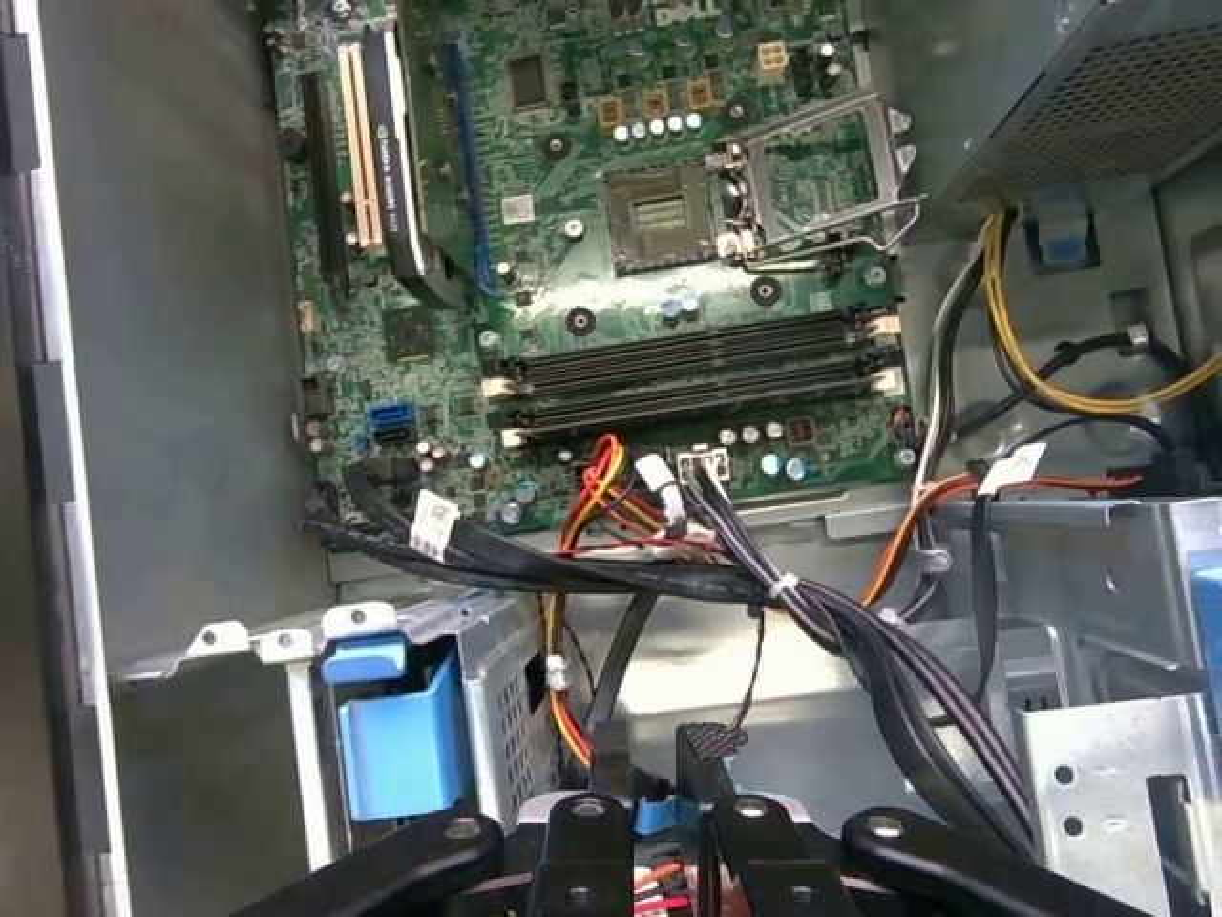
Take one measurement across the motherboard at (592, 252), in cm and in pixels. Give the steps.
Physical size ≈ 24.0 cm
Edge pixels: (295, 272), (884, 233)
Size in pixels = sqrt((884 - 295)^2 + (272 - 233)^2) = 590 px
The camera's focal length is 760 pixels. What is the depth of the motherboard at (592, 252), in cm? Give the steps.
Distance from the camera = focal length * physical size / size in pixels = 760 * 24.0 / 590 = 30.9 cm
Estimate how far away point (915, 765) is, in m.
0.19
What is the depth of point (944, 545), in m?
0.27
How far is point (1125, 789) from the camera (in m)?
0.15
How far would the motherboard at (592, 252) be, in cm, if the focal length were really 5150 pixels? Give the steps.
Distance from the camera = focal length * physical size / size in pixels = 5150 * 24.0 / 590 = 209.5 cm
